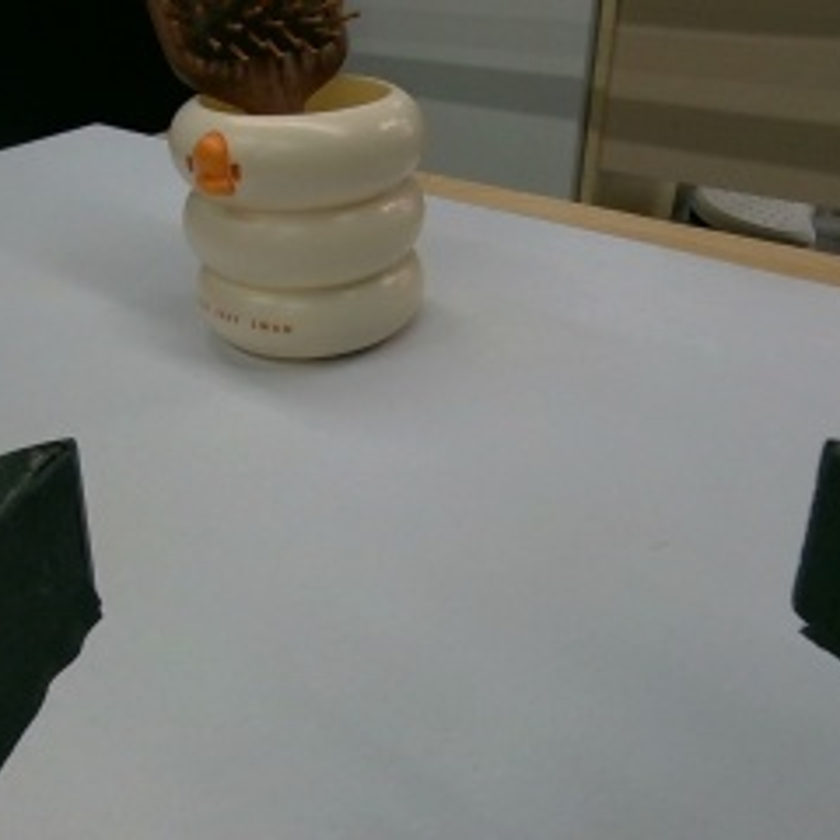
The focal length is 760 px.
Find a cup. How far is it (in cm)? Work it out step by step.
Pixel: (302, 218)
Endpoints: (292, 113), (328, 356)
Size in pixels = sqrt((328 - 292)^2 + (356 - 113)^2) = 246 px
Physical size ≈ 9.4 cm
Distance = focal length * physical size / size in pixels = 760 * 9.4 / 246 = 29.0 cm
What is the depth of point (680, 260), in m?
0.402
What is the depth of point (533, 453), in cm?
27.0
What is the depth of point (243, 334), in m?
0.317
